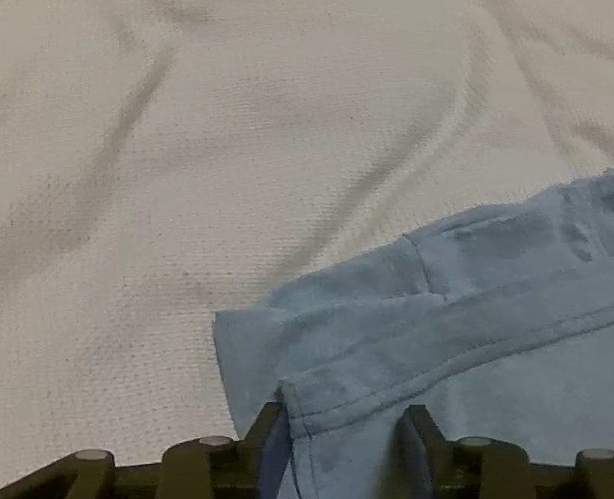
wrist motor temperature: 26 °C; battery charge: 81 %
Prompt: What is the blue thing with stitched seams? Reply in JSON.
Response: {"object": "piece of blue fabric, possibly a garment"}

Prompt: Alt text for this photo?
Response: Robot gripper over blue stitched cloth on a white textured sheet

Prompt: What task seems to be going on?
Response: The gripper seems to be handling a piece of cloth, perhaps to fold or pick it up.

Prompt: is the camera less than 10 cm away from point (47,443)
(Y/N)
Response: N

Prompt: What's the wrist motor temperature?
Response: 26 °C

